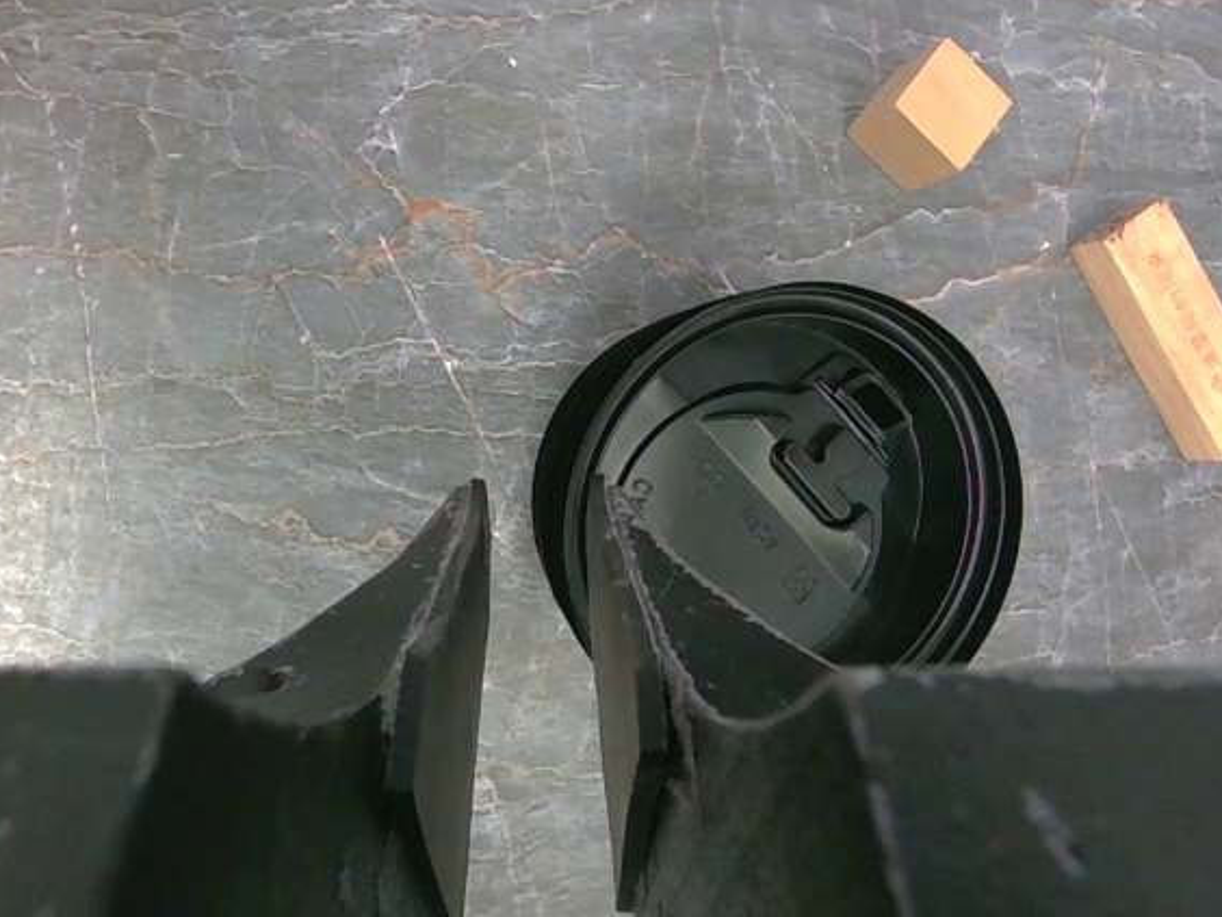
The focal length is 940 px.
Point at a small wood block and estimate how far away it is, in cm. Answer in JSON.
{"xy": [926, 124], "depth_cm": 23.9}
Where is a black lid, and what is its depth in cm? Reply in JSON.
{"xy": [791, 423], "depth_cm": 18.9}
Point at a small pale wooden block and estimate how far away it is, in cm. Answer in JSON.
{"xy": [1136, 261], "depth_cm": 26.2}
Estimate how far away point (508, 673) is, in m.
0.238
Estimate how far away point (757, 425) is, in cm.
18.8
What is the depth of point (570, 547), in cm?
18.9
